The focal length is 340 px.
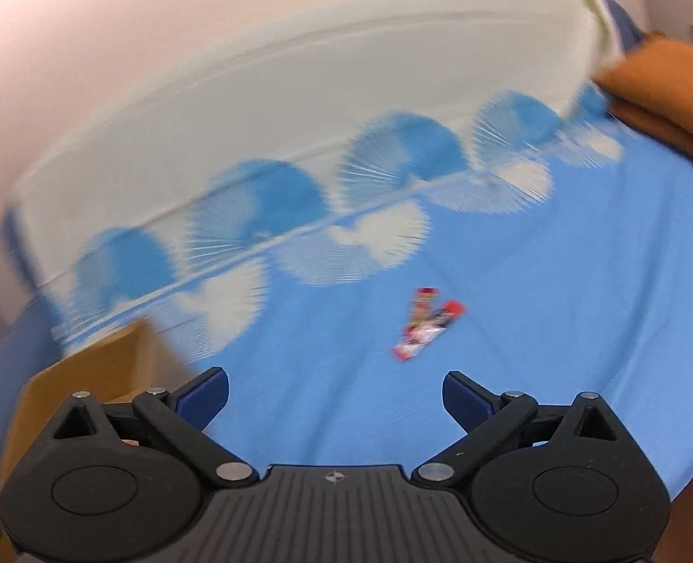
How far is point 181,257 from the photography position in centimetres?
56.3

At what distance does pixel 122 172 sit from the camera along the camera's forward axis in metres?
0.51

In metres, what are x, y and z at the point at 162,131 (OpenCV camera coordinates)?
(-0.328, -0.274, 0.512)

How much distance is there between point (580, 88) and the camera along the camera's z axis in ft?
2.07

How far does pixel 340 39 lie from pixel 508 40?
39.8 cm

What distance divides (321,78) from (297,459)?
0.60 m

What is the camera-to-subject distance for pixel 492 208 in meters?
0.54

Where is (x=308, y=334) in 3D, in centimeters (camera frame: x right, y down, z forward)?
(-5.0, 7.1, 45.2)

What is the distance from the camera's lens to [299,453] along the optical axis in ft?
1.06

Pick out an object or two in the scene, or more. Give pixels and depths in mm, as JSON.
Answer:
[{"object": "blue cloth", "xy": [569, 283], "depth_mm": 380}]

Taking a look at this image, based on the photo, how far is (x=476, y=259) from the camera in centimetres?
46.8

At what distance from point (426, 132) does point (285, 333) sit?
457 mm

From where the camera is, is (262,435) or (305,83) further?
(305,83)

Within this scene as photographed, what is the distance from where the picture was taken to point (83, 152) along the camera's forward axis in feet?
1.58

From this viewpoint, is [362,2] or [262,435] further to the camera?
[362,2]

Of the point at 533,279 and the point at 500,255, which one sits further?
the point at 500,255

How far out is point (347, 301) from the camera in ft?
1.57

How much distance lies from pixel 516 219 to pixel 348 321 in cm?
32.0
